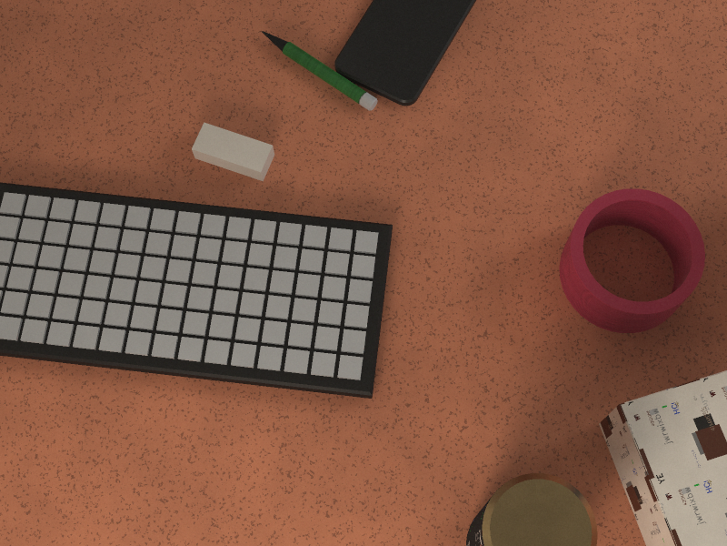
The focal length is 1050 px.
Depth of the marker seen at <324, 72> from the viewer?
Answer:
32.4 in
Please tell me the depth of the spot at <501, 540> as seen from the camera.
Answer:
23.4 in
How much distance separates the camera from the block seen at <233, 151>?
Answer:
31.3 in
So how far is the marker seen at <324, 72> from the keyboard seen at <192, 289>?
Answer:
8.0 in
What distance is the spot at <632, 383> from the camera at?
Answer:
29.5 in
depth of the keyboard seen at <192, 289>
Answer:
29.8 in
